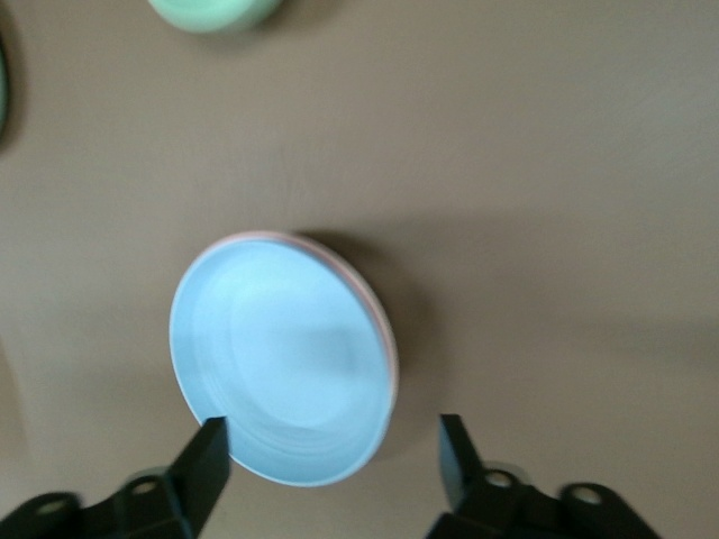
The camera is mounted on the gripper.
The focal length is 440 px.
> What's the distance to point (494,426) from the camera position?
I'd estimate 30.9 centimeters.
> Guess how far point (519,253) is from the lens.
About 28.1 centimeters.
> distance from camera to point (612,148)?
Point (612,148) sits about 25.0 centimeters away.
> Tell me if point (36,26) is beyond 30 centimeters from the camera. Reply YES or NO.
YES.
